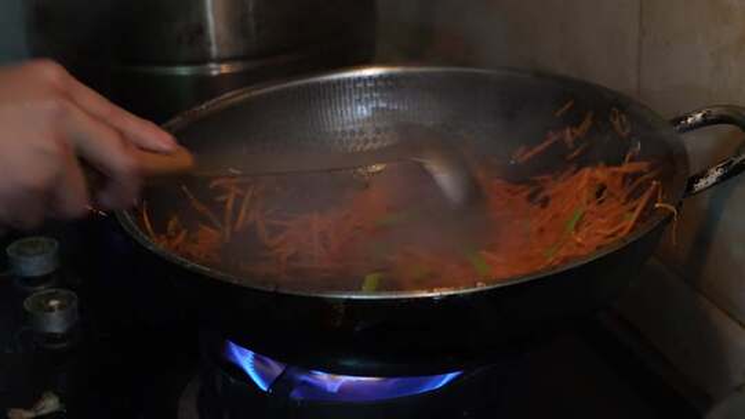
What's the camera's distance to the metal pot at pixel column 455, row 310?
About 714 millimeters.
